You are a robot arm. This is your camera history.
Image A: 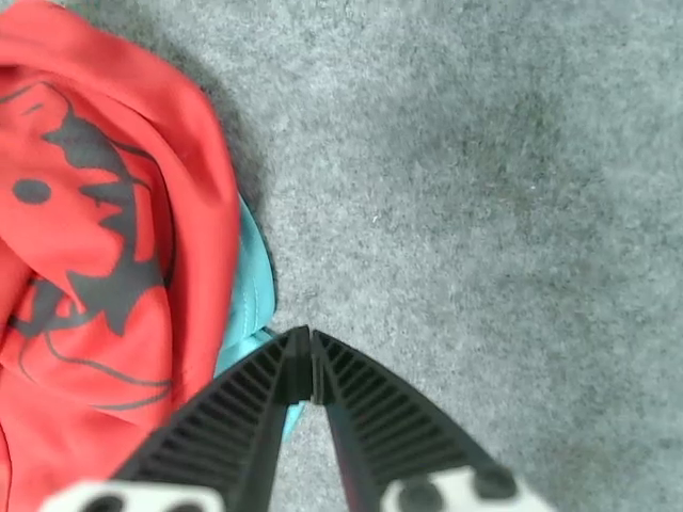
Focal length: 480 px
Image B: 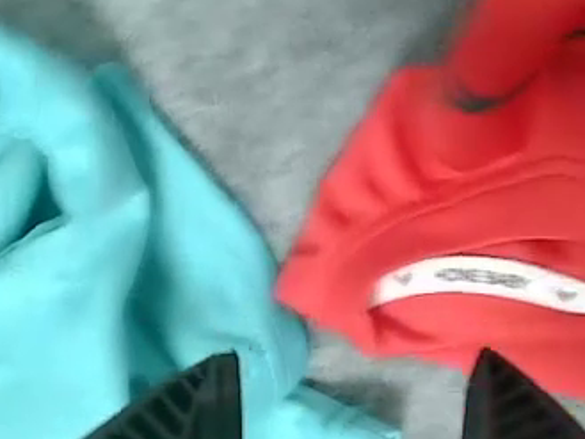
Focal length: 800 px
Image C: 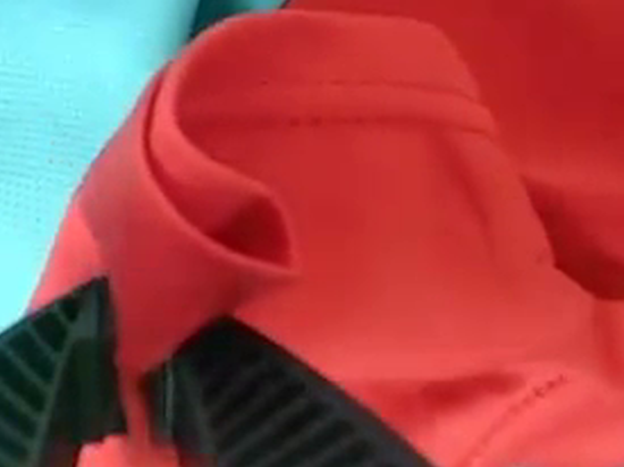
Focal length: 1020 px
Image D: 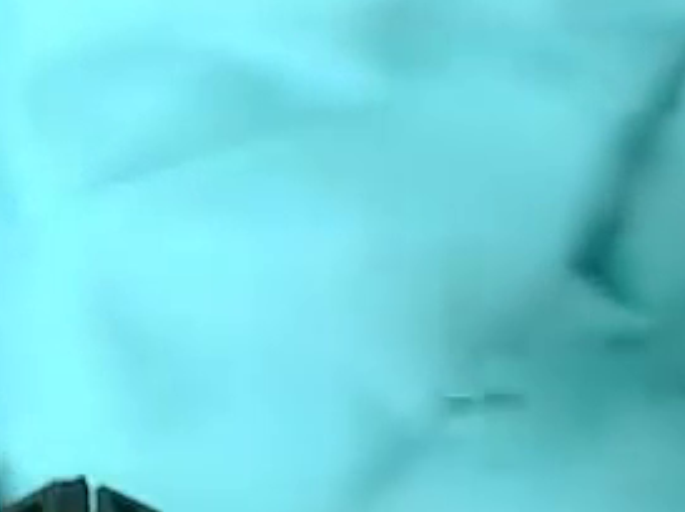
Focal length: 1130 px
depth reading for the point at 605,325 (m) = 0.215
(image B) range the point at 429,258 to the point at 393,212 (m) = 0.016
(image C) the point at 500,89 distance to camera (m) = 0.167
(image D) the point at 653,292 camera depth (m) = 0.218
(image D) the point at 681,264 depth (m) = 0.218
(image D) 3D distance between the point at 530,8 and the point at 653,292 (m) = 0.056
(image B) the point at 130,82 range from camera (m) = 0.231
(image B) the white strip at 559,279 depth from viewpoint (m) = 0.210
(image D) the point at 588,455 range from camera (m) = 0.217
